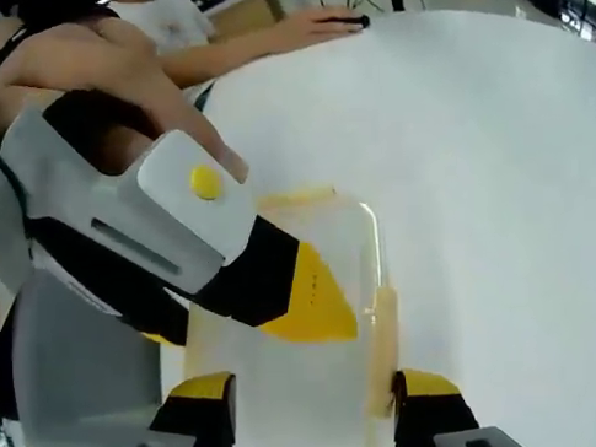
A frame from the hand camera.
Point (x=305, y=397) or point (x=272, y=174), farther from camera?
point (x=272, y=174)
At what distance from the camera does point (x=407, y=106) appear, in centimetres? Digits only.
25.2
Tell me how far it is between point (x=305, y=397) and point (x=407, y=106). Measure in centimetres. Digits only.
30.0
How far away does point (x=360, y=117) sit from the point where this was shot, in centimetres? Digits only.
26.5
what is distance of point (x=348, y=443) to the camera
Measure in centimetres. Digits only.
13.8
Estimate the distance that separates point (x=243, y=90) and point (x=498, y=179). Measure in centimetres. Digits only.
37.9
